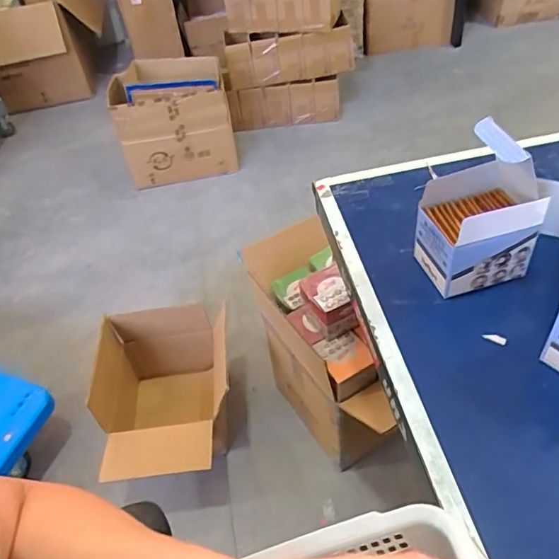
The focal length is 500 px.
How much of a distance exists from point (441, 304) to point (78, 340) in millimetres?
1394

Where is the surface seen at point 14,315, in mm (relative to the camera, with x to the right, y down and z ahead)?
(-953, 131, 1813)

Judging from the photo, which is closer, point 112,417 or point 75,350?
point 112,417

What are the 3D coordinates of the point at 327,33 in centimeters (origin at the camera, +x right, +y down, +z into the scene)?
(20.9, -106.3, 215.2)

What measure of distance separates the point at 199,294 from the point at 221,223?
0.359m

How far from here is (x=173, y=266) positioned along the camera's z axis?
1893 mm

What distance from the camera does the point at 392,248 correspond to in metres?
0.633

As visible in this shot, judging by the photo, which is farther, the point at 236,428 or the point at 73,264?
the point at 73,264

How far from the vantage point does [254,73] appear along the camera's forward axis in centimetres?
234.2

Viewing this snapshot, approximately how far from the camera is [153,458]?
3.683ft

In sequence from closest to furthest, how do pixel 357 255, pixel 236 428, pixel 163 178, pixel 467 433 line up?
pixel 467 433, pixel 357 255, pixel 236 428, pixel 163 178

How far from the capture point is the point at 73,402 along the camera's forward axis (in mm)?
1469

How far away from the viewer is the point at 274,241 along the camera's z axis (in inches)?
46.59

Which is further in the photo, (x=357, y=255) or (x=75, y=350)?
(x=75, y=350)

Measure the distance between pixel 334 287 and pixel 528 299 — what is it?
1.540ft

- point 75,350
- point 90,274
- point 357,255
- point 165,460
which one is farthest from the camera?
point 90,274

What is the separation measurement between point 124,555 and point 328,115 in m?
2.365

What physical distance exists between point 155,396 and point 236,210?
0.900 m

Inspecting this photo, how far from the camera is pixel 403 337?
0.534 metres

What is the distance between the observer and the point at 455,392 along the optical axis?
0.483 m

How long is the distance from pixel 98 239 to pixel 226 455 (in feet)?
3.585

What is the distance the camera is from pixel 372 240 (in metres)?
0.653

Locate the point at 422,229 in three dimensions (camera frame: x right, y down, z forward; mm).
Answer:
(162, -57, 574)
